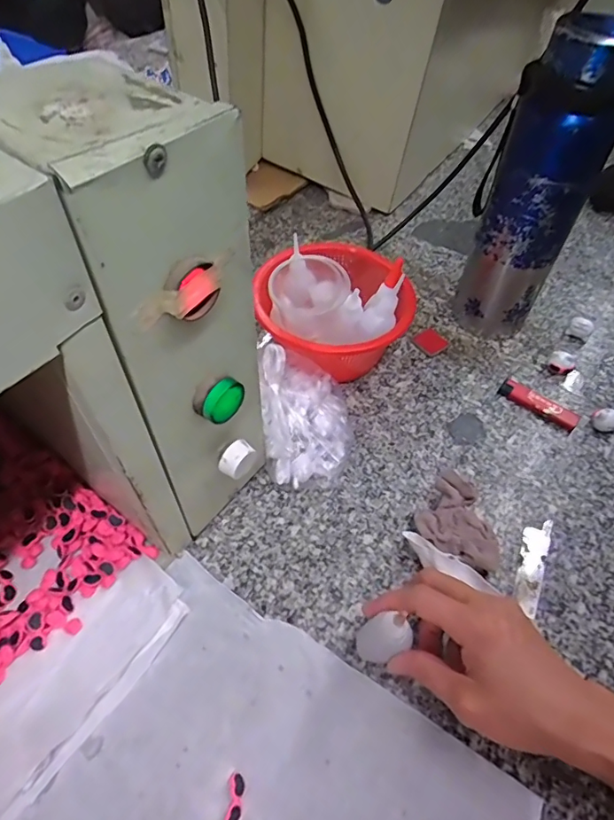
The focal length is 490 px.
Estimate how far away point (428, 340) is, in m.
0.525
